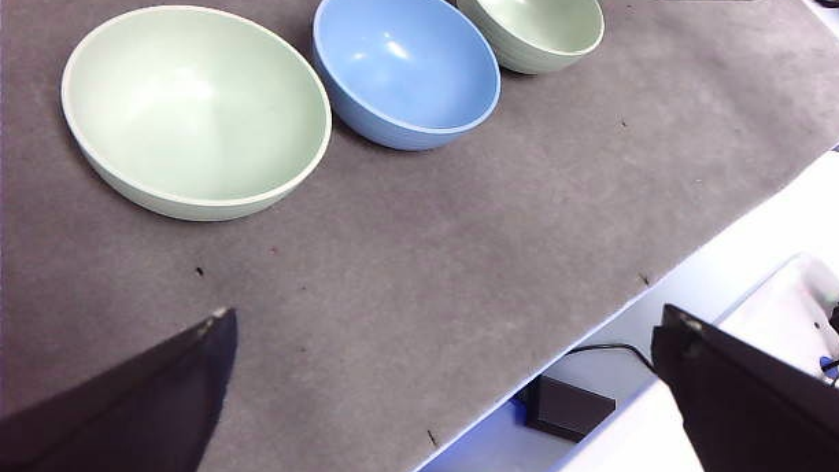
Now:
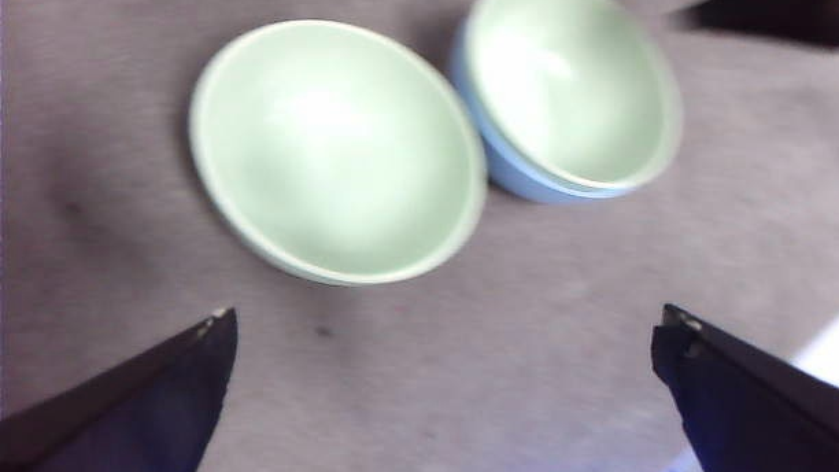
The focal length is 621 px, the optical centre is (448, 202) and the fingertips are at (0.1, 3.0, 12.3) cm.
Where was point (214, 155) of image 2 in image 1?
[82, 123]
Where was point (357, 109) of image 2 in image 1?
[224, 83]
